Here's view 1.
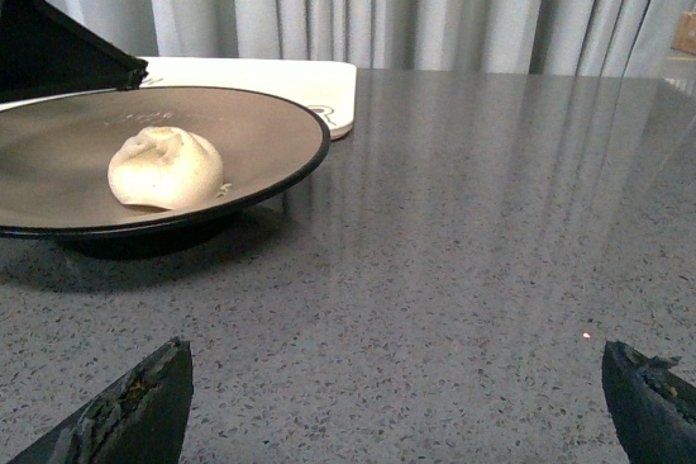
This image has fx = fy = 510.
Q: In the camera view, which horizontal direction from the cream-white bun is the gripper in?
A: right
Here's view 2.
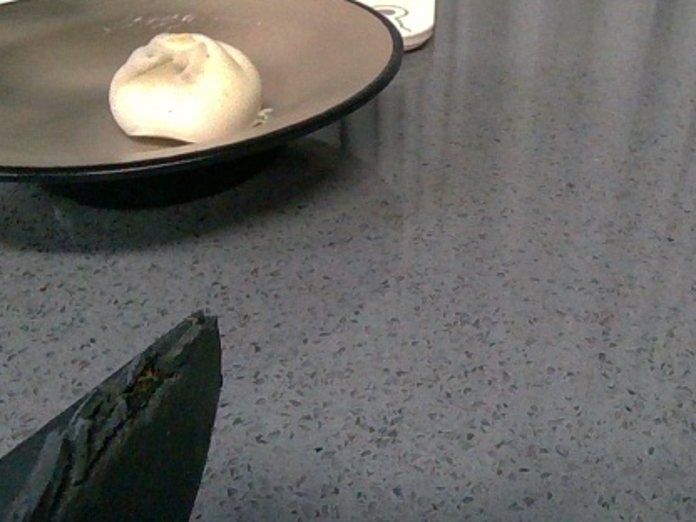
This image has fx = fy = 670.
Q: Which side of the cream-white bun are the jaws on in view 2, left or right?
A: right
